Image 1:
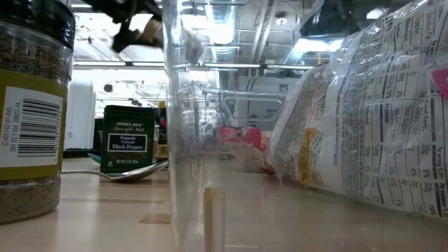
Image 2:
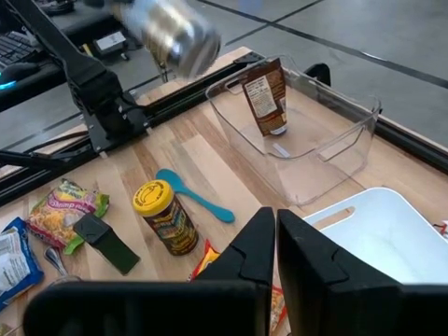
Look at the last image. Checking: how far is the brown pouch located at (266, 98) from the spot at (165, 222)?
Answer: 28 cm
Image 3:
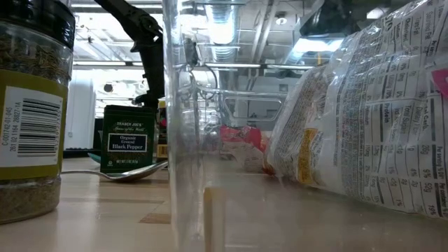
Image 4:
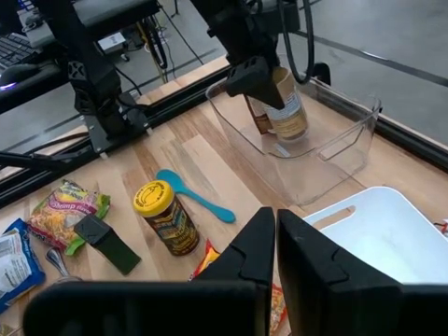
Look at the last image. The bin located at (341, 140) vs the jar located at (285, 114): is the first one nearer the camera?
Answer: yes
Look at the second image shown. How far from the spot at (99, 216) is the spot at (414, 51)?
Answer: 270 cm
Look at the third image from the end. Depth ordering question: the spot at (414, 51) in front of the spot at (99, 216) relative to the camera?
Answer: no
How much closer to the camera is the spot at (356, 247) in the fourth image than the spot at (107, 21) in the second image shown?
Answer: 67 cm
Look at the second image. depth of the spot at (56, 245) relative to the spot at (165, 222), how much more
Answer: 12 cm
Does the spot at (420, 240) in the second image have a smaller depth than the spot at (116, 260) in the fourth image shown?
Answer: yes
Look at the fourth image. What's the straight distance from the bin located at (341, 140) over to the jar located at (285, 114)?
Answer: 12 cm
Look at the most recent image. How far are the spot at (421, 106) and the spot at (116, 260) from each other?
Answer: 208 cm
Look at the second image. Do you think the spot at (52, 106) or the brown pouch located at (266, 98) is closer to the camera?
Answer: the brown pouch located at (266, 98)
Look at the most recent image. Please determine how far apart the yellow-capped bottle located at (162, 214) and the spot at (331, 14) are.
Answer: 356 cm
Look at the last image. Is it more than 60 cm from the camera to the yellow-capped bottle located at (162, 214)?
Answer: no
